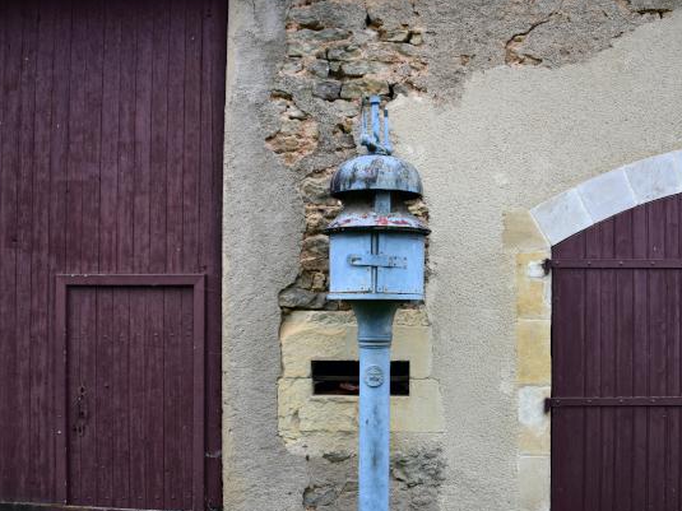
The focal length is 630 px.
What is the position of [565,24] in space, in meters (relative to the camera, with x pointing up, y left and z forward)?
(1.20, -1.17, 3.25)

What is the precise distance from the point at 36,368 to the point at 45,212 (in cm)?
88

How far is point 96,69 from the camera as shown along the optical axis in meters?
3.59

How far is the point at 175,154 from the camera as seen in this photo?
3.49 metres

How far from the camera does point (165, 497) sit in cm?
340

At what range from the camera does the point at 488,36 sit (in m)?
3.26

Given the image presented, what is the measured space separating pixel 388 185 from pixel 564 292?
1.22 m

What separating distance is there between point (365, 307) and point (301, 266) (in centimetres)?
64

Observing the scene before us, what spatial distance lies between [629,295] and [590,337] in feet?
0.96

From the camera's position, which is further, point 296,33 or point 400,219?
point 296,33

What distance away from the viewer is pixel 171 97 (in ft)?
11.5

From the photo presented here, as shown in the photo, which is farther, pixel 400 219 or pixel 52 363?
pixel 52 363

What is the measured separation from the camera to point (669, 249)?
3.18m

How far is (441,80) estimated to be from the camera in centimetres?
325

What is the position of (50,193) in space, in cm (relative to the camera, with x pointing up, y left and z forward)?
(35, 163, 359)

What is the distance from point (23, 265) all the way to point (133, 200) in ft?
2.43

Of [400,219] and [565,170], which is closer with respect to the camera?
[400,219]

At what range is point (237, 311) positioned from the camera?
3.25m

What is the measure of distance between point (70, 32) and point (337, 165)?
5.71 ft

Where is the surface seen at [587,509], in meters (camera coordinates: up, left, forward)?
(-1.30, -1.26, 3.15)

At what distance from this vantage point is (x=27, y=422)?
3.55 m
